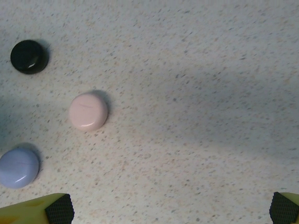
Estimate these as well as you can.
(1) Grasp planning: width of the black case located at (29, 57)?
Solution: 1.9 inches
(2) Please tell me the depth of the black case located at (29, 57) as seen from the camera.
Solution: 10.9 inches
